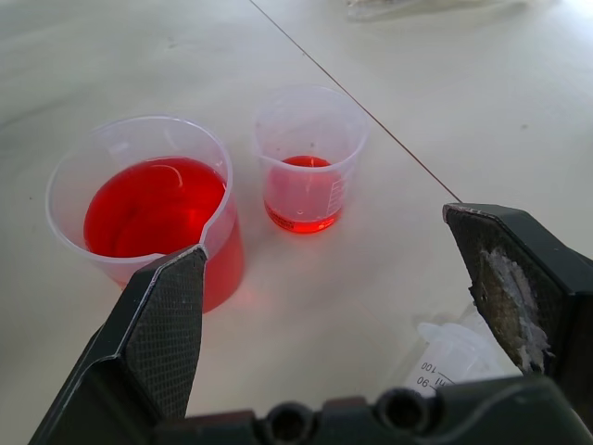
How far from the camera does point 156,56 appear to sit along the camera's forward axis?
1.242ft

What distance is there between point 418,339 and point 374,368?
0.03 meters

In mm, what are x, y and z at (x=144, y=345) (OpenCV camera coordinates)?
(-26, 22, 64)

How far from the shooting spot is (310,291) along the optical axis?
0.799ft

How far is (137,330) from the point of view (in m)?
0.06

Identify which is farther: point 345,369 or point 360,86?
point 360,86

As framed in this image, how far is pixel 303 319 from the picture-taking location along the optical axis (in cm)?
23.4

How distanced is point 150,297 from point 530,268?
0.231 ft

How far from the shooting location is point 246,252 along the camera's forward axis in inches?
10.25

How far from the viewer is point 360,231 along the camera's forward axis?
0.27 metres

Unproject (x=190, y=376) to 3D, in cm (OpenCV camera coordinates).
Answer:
(-2.2, 3.4, 7.9)

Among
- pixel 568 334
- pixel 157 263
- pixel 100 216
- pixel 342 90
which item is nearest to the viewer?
pixel 568 334

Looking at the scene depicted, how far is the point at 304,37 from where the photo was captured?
39.3 cm

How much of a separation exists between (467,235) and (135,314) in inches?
3.03

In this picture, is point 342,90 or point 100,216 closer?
point 100,216

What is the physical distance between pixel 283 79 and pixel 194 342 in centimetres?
32.7

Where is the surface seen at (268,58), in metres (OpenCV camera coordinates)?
(-0.025, -0.169, 0.380)

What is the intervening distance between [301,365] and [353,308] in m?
0.05

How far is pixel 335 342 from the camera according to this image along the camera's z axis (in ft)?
0.75

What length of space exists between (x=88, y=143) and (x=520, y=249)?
0.20 m

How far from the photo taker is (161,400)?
6.6cm

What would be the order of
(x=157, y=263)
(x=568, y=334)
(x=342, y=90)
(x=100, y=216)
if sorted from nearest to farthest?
(x=568, y=334), (x=157, y=263), (x=100, y=216), (x=342, y=90)
